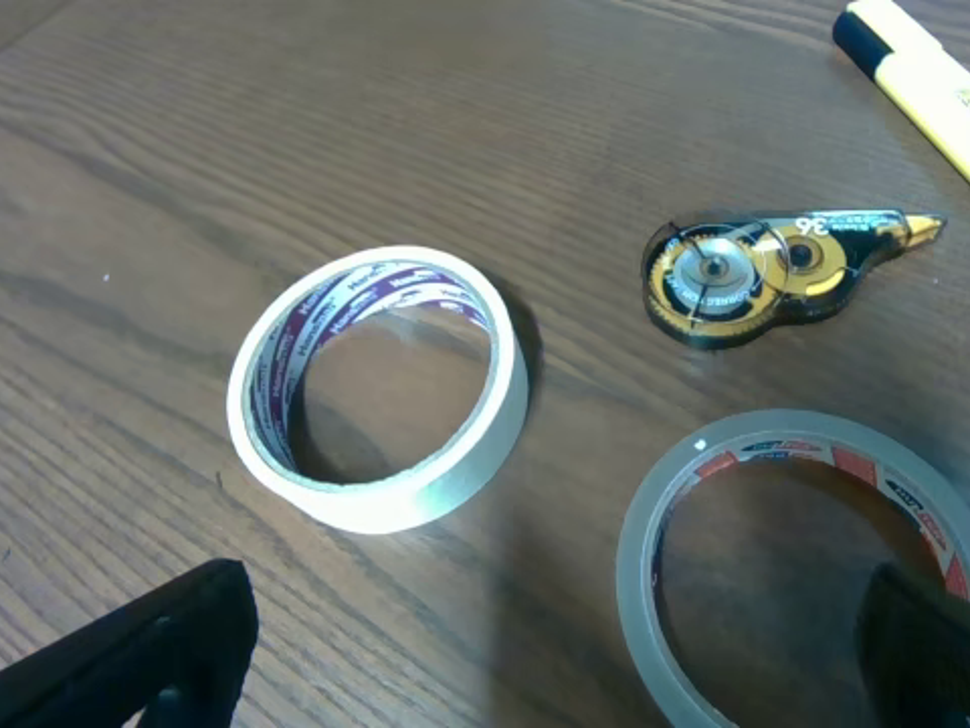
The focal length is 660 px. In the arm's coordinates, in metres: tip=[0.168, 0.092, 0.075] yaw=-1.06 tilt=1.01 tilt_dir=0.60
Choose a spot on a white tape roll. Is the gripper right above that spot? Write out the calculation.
White tape roll: pixel (380, 280)
Going straight down, the gripper lands at: (592, 668)
Gap right in the picture ≈ -0.069 m
Gap up in the picture ≈ 0.121 m
Picture right, in the arm's axes = (cos(yaw), sin(yaw)) = (cos(-1.06), sin(-1.06)) = (0.489, -0.872)
Picture up, in the arm's axes = (-sin(yaw), cos(yaw)) = (0.872, 0.489)
Move = gap right × picture right + gap up × picture up = -0.069 × (0.489, -0.872) + 0.121 × (0.872, 0.489) = (0.072, 0.119) m
Target = tip + move = (0.168, 0.092) + (0.072, 0.119) = (0.240, 0.211) m
Distance to move = √(0.072² + 0.119²) = 0.139 m
Lined up (within 0.02 m)? 0.139 ≥ 0.02, so no
